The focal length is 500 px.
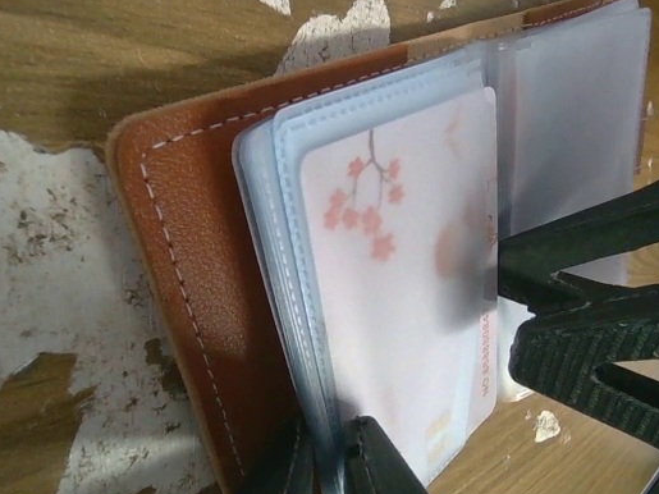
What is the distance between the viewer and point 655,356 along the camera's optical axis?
0.088 metres

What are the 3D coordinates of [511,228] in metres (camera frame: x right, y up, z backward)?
(0.044, 0.004, -0.121)

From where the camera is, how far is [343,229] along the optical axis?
0.266 feet

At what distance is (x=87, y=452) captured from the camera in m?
0.070

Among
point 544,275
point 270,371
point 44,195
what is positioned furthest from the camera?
point 544,275

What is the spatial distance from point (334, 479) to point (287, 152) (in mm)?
60

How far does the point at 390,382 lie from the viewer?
9.8 cm

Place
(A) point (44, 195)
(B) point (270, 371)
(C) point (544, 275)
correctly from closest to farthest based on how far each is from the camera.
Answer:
(A) point (44, 195)
(B) point (270, 371)
(C) point (544, 275)

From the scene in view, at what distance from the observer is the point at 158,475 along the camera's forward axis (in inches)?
3.09

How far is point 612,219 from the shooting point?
4.34 inches

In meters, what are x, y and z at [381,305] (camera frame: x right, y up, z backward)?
(0.010, -0.011, -0.092)

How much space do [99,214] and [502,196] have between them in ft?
0.283

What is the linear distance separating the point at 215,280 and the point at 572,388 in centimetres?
7.3

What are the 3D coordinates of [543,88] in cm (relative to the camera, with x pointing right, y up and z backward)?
(4.9, 3.6, -11.6)

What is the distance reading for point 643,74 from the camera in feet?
0.470

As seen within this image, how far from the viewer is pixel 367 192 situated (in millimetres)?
83

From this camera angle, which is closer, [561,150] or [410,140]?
[410,140]

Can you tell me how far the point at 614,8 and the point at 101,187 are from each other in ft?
0.433

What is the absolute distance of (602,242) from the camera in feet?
0.373

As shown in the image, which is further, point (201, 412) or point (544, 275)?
point (544, 275)

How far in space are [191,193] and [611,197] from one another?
0.130 m

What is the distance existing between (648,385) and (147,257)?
0.098 meters
